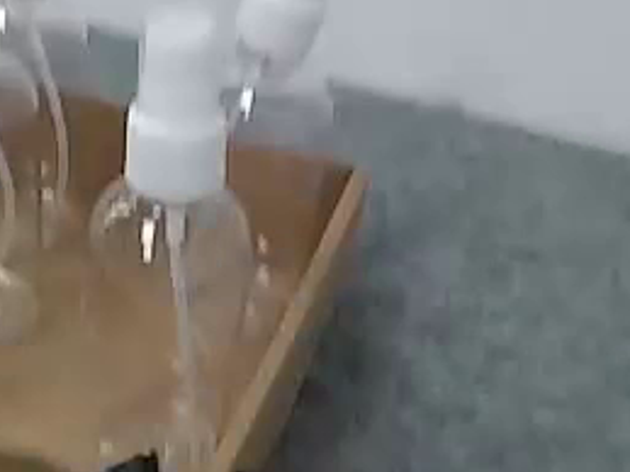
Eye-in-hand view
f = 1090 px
Prompt: How far from the camera would you say point (422, 193) is?
[A] 248 mm [B] 454 mm [C] 135 mm [D] 832 mm
Response: [B]

Prompt: Can you tell me whether point (526, 47) or point (256, 220) is closer to the camera?
[A] point (526, 47) [B] point (256, 220)
Response: [B]

Prompt: What's the straight distance from point (322, 375) over to point (207, 115)?
[A] 194 mm [B] 392 mm [C] 276 mm [D] 137 mm
Response: [D]

Prompt: I'd like the distance from the camera to point (207, 115).
[A] 121 mm [B] 246 mm
Response: [B]

Prompt: What is the depth value of point (322, 375)?
[A] 210 mm [B] 72 mm [C] 359 mm [D] 123 mm
Response: [C]

Prompt: Find the distance between point (137, 42) and the camera.
[A] 137 mm [B] 529 mm [C] 215 mm [D] 337 mm
Response: [B]

Prompt: Depth estimate for point (1, 324), please.
[A] 641 mm [B] 355 mm
Response: [B]

